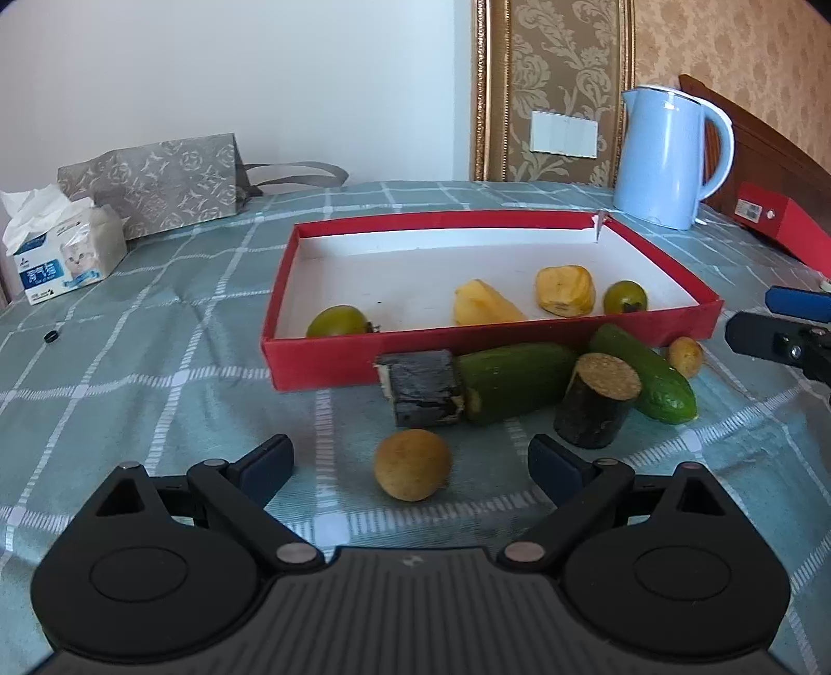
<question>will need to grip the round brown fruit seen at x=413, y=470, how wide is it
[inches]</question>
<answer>~1.2 in</answer>
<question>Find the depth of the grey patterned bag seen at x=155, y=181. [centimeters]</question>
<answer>~40.3 cm</answer>
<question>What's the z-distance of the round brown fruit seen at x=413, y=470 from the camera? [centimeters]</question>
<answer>~13.9 cm</answer>
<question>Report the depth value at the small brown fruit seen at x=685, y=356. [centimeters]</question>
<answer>~19.5 cm</answer>
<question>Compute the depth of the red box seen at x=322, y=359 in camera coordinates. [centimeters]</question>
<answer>~18.7 cm</answer>
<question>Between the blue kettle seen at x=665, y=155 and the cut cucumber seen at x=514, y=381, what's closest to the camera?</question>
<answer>The cut cucumber</answer>
